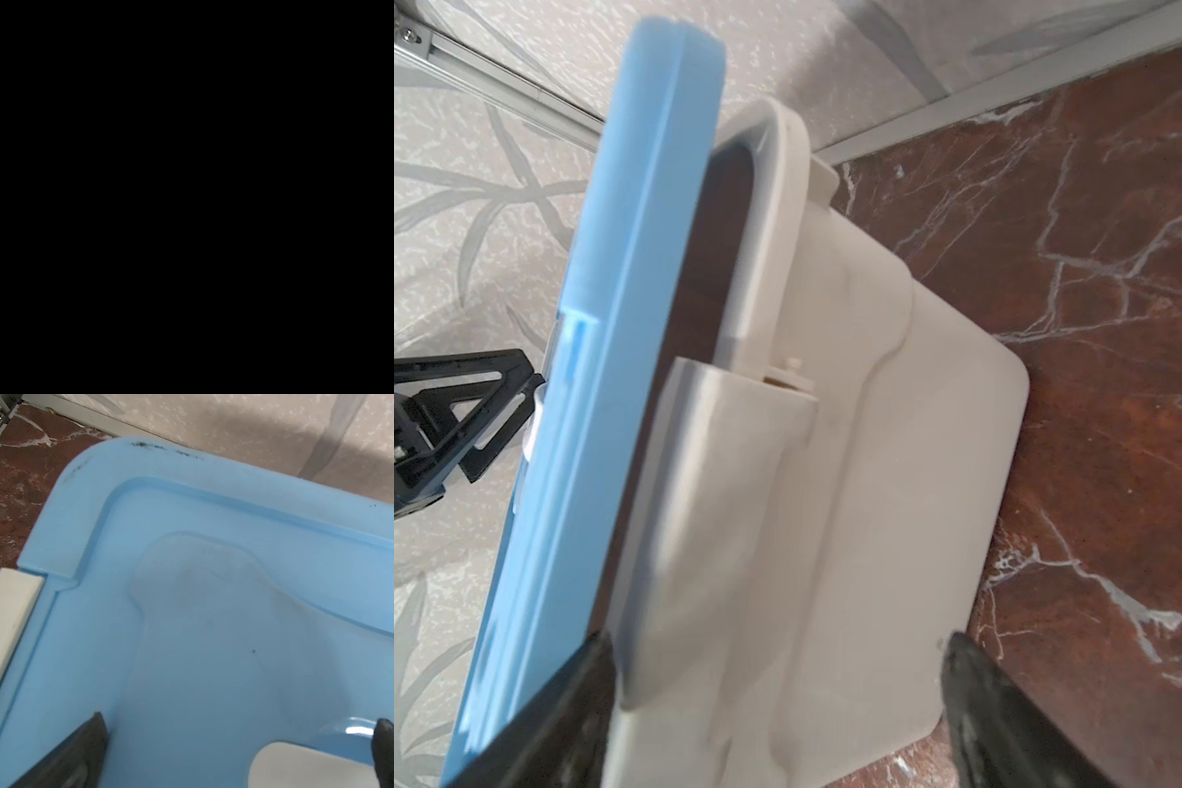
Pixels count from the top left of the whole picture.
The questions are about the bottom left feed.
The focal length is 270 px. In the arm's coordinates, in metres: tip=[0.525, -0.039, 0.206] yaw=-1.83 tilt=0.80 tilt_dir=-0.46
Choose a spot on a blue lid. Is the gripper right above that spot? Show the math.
Blue lid: pixel (270, 612)
Where the gripper would land: (228, 731)
Gap right in the picture ≈ 0.018 m
Gap up in the picture ≈ 0.043 m
Picture right, in the arm's axes = (cos(yaw), sin(yaw)) = (cos(-1.83), sin(-1.83)) = (-0.256, -0.967)
Picture up, in the arm's axes = (-sin(yaw), cos(yaw)) = (0.967, -0.256)
Move = gap right * picture right + gap up * picture up = 0.018 * (-0.256, -0.967) + 0.043 * (0.967, -0.256) = (0.037, -0.028) m
Target = tip + move = (0.525, -0.039) + (0.037, -0.028) = (0.562, -0.067) m
Length of the move = sqrt(0.037^2 + (-0.028)^2) = 0.046 m
Lined up (within 0.02 m)? 0.046 >= 0.02, so no
